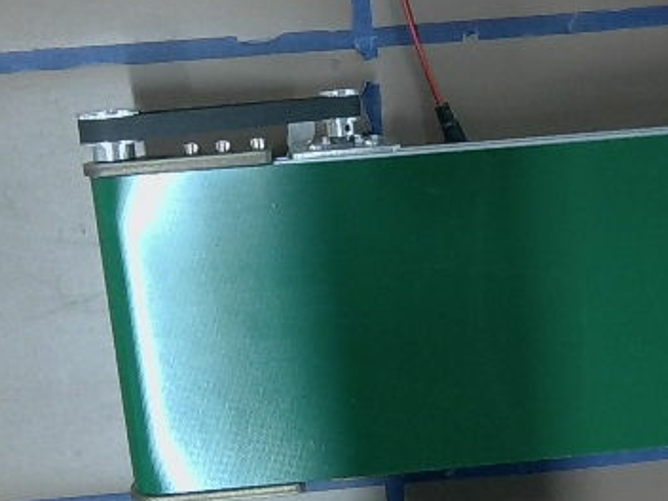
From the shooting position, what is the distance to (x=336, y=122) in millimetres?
403

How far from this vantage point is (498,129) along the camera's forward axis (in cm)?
44.7

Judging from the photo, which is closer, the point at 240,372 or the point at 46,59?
the point at 240,372

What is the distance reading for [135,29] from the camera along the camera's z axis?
17.01 inches

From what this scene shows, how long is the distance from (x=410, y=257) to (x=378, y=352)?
1.80 inches

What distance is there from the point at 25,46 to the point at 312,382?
21.4cm

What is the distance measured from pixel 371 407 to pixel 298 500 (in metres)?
0.117

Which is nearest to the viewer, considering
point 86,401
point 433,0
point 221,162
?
point 221,162

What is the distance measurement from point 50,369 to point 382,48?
24.0cm

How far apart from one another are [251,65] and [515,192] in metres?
0.148

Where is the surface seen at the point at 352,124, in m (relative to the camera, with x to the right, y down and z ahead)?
(0.008, -0.058, 0.406)

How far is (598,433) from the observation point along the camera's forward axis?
408mm

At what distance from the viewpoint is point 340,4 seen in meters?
0.431

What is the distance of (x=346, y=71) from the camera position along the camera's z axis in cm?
43.8

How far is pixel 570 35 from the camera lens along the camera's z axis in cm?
43.7

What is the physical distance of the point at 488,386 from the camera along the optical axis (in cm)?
40.1

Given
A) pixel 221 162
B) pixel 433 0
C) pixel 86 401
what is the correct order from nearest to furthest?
1. pixel 221 162
2. pixel 433 0
3. pixel 86 401

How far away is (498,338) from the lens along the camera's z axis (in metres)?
0.396

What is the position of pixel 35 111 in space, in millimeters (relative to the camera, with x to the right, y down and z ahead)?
(-147, -69, 440)

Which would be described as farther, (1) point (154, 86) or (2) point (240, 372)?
(1) point (154, 86)

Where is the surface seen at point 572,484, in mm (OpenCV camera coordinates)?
(134, 132, 491)

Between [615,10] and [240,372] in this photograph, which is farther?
[615,10]
